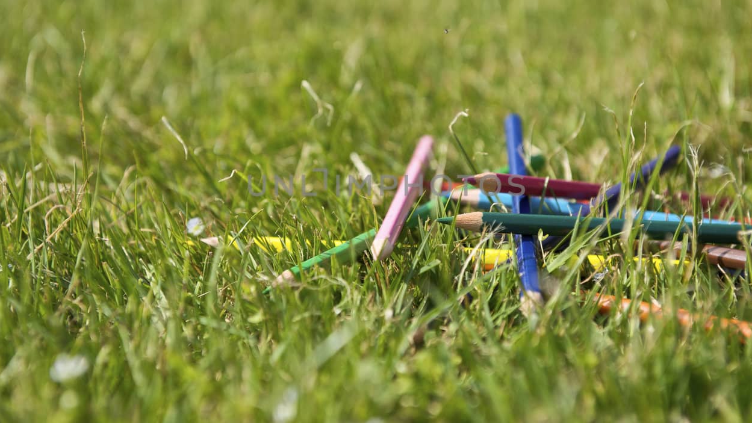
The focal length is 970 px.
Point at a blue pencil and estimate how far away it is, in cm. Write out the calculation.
Location: (554, 205)
Edges: (441, 194), (739, 222)
Span in pixels = sqrt((739 - 441)**2 + (222 - 194)**2) = 299 px
True span ~ 13.5 cm
Distance from the camera = focal length * true span / span in pixels = 970 * 13.5 / 299 = 43.8 cm
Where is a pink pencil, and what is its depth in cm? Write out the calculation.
Location: (403, 200)
Edges: (376, 260), (430, 136)
Span in pixels = sqrt((430 - 376)**2 + (260 - 136)**2) = 135 px
True span ~ 5.8 cm
Distance from the camera = focal length * true span / span in pixels = 970 * 5.8 / 135 = 41.7 cm
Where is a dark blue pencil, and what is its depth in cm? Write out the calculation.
Location: (522, 208)
Edges: (510, 114), (531, 297)
Span in pixels = sqrt((531 - 510)**2 + (297 - 114)**2) = 184 px
True span ~ 7.6 cm
Distance from the camera = focal length * true span / span in pixels = 970 * 7.6 / 184 = 40.1 cm
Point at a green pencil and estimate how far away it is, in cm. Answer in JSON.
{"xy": [646, 227], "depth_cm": 39.4}
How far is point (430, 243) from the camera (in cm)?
40.4
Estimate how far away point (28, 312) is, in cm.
37.3
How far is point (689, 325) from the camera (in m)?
0.359
